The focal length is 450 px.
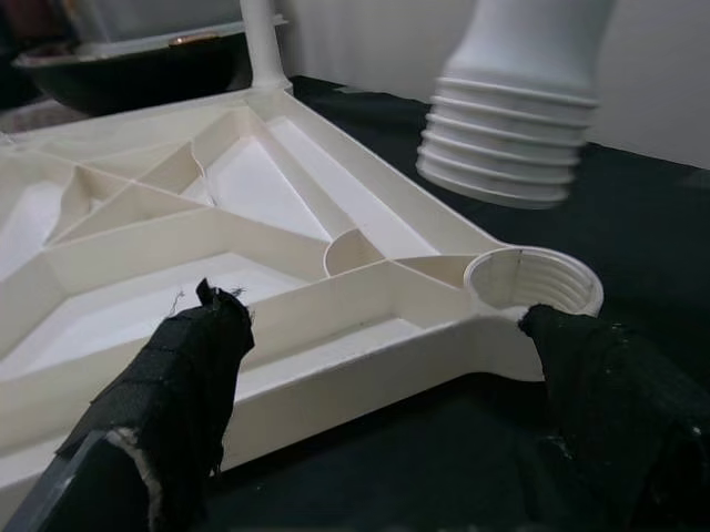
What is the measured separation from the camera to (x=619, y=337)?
0.245 ft

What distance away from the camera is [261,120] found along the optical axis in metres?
0.439

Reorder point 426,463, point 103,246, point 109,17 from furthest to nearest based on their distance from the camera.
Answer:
point 109,17
point 103,246
point 426,463

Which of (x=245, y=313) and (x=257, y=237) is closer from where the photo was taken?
(x=245, y=313)

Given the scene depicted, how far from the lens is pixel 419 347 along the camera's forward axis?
0.152 meters

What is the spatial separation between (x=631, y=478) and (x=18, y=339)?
25.1 cm

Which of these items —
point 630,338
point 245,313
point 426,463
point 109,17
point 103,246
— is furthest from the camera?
point 109,17

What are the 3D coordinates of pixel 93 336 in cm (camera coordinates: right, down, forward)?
(-12.7, 3.4, 21.8)

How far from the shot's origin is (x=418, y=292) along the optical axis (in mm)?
184

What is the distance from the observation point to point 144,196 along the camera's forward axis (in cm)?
30.0

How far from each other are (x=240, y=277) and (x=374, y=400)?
0.122 meters

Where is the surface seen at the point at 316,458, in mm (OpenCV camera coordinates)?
(-13, 64, 148)

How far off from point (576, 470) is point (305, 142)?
38.7 centimetres

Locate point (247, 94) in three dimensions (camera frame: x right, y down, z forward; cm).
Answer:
(-12.1, -19.1, 50.4)

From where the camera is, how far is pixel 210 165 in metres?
0.400

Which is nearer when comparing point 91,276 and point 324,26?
point 91,276

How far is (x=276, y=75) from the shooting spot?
511mm

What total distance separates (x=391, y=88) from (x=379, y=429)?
20.74 inches

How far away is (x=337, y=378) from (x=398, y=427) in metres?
0.031

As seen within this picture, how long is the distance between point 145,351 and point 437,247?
18.8cm

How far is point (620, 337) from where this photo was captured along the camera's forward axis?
75 millimetres

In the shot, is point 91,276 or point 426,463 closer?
point 426,463

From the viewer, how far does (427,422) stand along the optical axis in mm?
157
